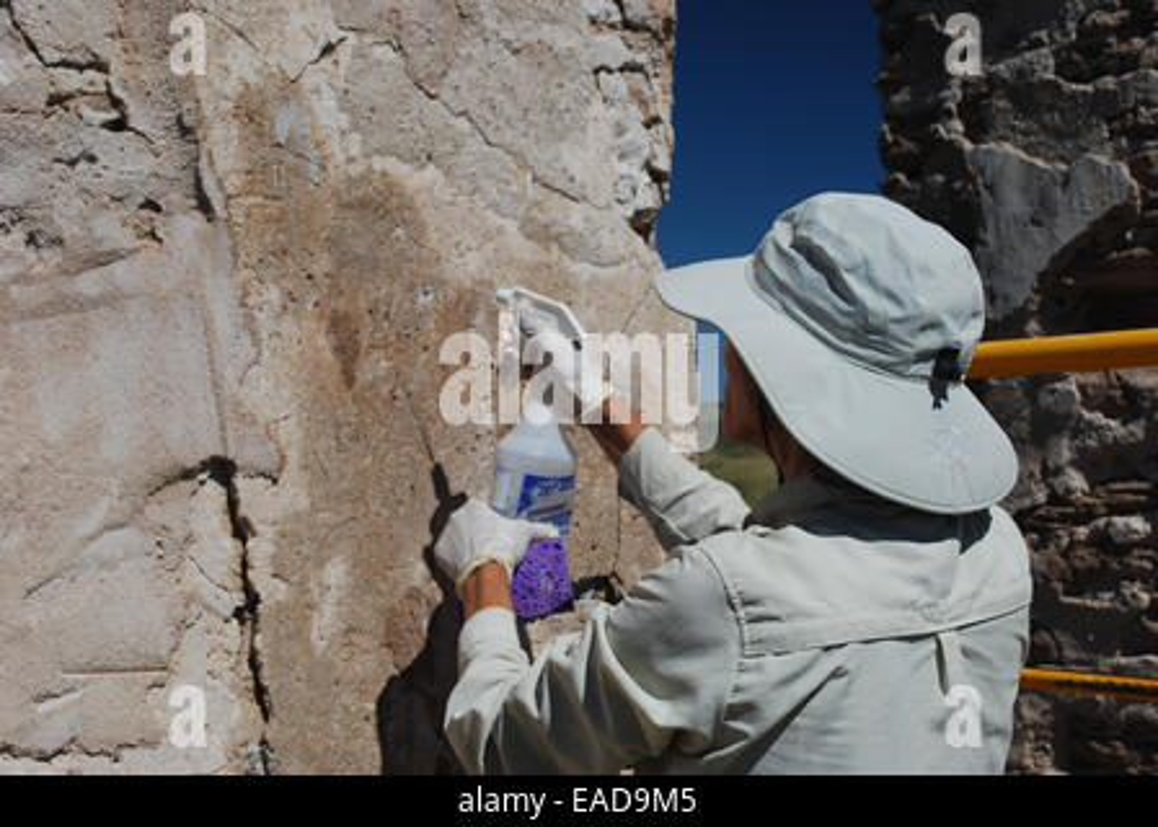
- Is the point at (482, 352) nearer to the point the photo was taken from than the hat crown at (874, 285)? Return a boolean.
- false
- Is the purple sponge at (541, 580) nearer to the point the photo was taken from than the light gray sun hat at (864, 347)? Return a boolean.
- false
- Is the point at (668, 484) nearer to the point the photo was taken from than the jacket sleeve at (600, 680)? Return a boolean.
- false
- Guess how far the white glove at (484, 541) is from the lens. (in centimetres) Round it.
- Its depth is about 141 centimetres.
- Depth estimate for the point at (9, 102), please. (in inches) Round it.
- Estimated at 52 inches.
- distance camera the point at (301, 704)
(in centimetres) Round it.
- It's about 146 centimetres away.
